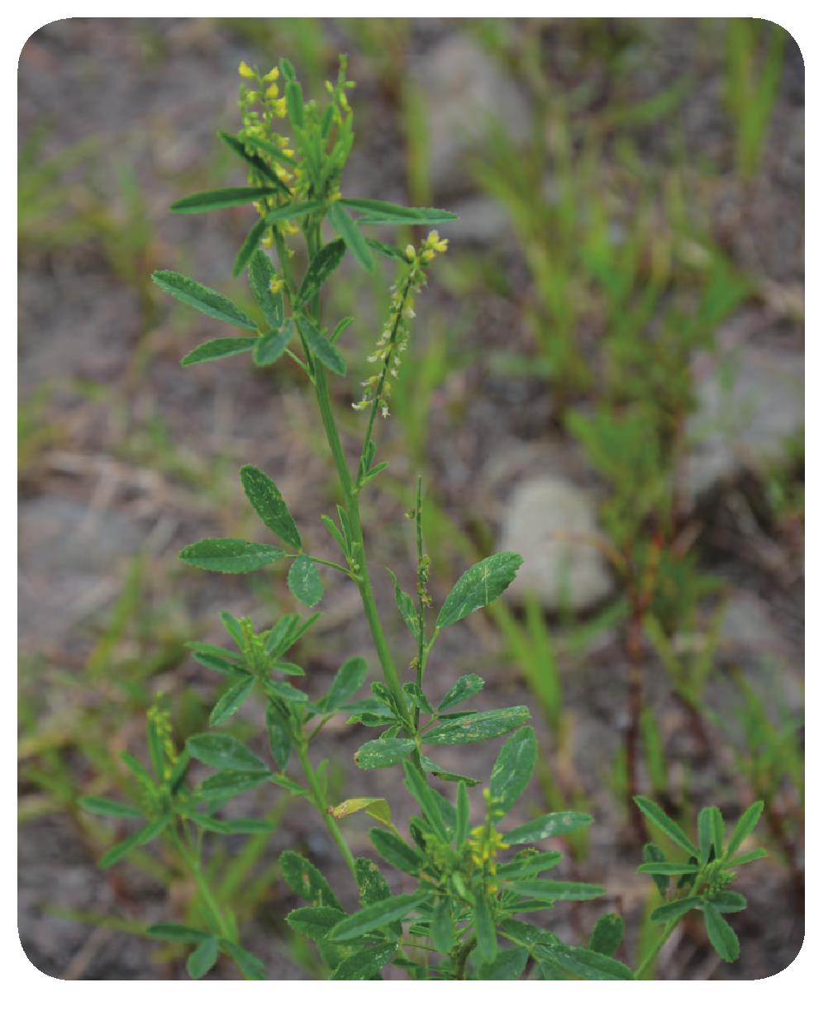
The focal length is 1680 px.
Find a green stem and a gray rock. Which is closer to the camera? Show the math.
Green stem: at (383, 378), depth ≈ 40.1 cm
Gray rock: at (465, 107), depth ≈ 83.9 cm
Compare the depths: 40.1 < 83.9
Closer: green stem
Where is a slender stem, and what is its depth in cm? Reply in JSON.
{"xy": [356, 541], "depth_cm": 40.7}
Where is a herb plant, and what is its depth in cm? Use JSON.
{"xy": [399, 703], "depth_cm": 41.7}
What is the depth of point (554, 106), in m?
0.842
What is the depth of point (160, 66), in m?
0.879
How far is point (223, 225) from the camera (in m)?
0.828
